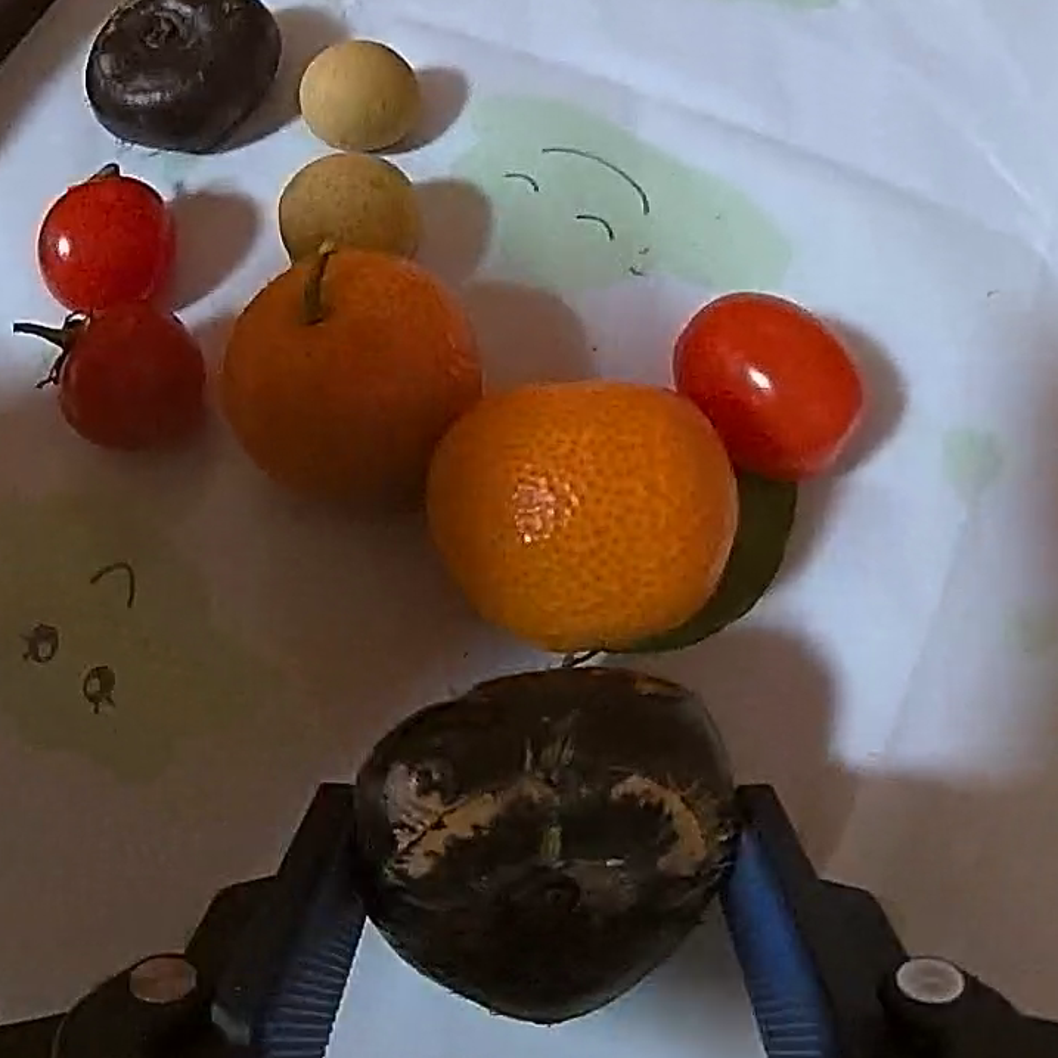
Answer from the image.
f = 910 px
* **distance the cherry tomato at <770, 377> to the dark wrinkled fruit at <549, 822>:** 7.3 cm.
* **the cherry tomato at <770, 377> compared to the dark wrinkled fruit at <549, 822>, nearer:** The dark wrinkled fruit.
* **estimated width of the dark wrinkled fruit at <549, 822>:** 4.5 cm.
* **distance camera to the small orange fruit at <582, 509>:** 11.1 cm.
